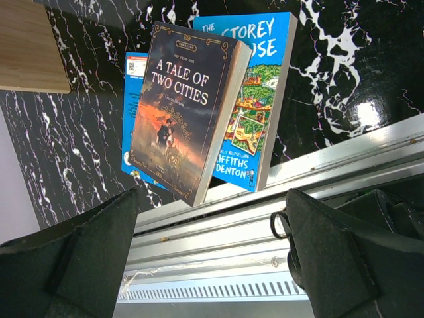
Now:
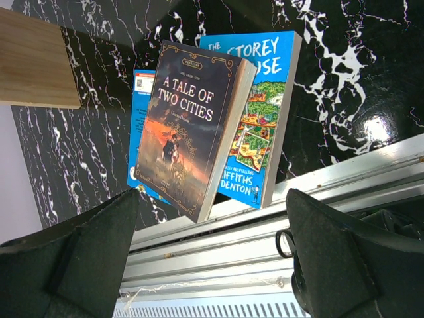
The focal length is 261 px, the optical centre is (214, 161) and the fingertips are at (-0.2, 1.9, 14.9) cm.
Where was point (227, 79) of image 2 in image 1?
[222, 61]
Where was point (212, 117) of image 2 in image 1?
[207, 101]
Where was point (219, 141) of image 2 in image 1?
[215, 125]
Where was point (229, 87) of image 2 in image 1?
[224, 70]
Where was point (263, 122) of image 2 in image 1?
[258, 105]
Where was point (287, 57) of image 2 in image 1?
[282, 39]
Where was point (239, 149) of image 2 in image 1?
[234, 133]
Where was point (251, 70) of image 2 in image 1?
[246, 52]
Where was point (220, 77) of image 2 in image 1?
[215, 60]
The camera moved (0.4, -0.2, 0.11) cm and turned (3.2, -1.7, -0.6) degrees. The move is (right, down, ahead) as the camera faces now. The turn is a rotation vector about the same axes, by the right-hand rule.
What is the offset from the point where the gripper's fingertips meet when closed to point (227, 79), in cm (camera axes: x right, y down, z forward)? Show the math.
Match in image 1: (222, 61)
Lens distortion: small
Corrected for the turn = (222, 61) rotated by (-3.2, 1.7, 0.6) degrees = (230, 77)
Parallax in x = 230 - 227 = 3 px, too small to triangulate
Depth by eye ≈ 28.3 cm
Right of the camera = (x - centre x) * depth / focal length = (227 - 214) * 28.3 / 261 = 1.4 cm
Down from the camera = (y - centre y) * depth / focal length = (79 - 161) * 28.3 / 261 = -8.9 cm
From the fingertips = (right, down, depth) - fingertips = (1.4, -8.9, 28.3) - (-0.2, 1.9, 14.9) = (1.6, -10.8, 13.4) cm
Between the fingers? no
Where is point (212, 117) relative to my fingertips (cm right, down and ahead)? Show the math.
Match in image 1: (207, 101)
Lens distortion: small
Corrected for the turn = (207, 101) rotated by (-3.2, 1.7, 0.6) degrees = (215, 116)
Parallax in x = 215 - 212 = 3 px, too small to triangulate
Depth by eye ≈ 30.4 cm
Right of the camera = (x - centre x) * depth / focal length = (212 - 214) * 30.4 / 261 = -0.2 cm
Down from the camera = (y - centre y) * depth / focal length = (117 - 161) * 30.4 / 261 = -5.1 cm
From the fingertips = (right, down, depth) - fingertips = (-0.2, -5.1, 30.4) - (-0.2, 1.9, 14.9) = (0.0, -7.0, 15.5) cm
Between the fingers? no
